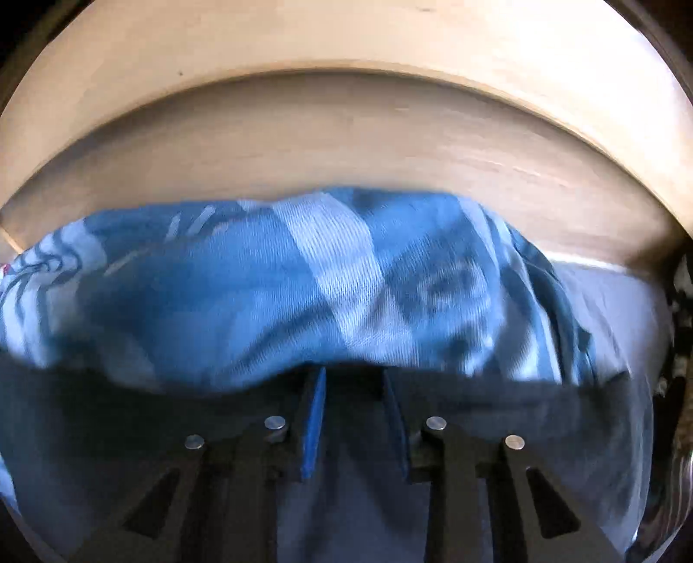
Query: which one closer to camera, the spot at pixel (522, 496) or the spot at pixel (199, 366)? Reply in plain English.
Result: Of the two, the spot at pixel (522, 496) and the spot at pixel (199, 366), the one nearest the camera is the spot at pixel (522, 496).
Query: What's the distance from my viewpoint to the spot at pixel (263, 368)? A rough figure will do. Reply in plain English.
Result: The distance from the camera to the spot at pixel (263, 368) is 0.10 meters.
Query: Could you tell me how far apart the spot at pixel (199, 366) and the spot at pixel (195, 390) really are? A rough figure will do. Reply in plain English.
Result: distance from the spot at pixel (199, 366) to the spot at pixel (195, 390) is roughly 0.01 meters
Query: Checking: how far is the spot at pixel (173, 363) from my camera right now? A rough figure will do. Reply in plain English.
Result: Measured from the camera, the spot at pixel (173, 363) is 0.10 meters away.
